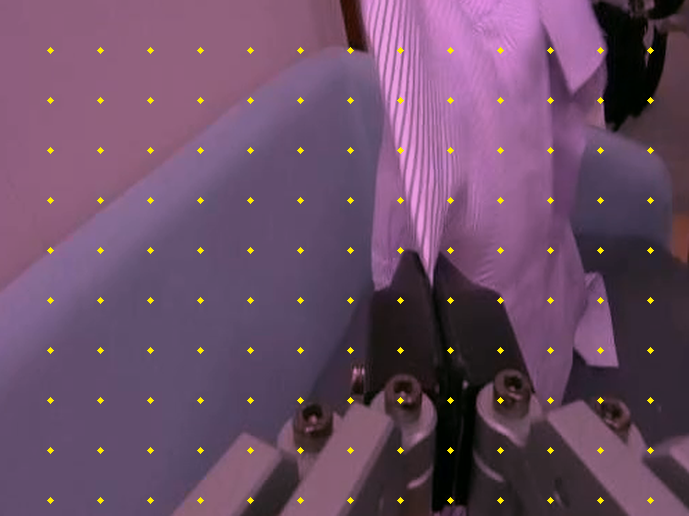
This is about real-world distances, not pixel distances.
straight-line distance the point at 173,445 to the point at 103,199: 10.8 inches
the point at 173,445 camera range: 24.8 inches
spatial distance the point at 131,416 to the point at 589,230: 32.0 inches
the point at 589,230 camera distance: 33.2 inches
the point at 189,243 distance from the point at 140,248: 2.7 inches
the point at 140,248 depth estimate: 23.9 inches
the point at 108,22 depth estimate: 25.9 inches
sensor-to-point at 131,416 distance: 23.1 inches
